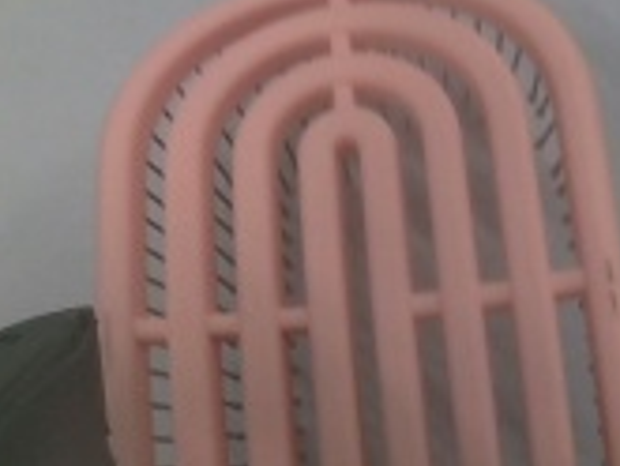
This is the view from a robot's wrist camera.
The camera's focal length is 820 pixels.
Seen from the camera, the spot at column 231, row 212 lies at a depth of 124 millimeters.
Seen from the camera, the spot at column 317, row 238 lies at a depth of 118 millimeters.
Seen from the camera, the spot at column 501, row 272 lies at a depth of 137 millimeters.
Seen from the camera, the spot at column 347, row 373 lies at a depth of 113 millimeters.
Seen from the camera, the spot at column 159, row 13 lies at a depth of 168 millimeters.
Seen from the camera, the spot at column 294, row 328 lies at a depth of 117 millimeters.
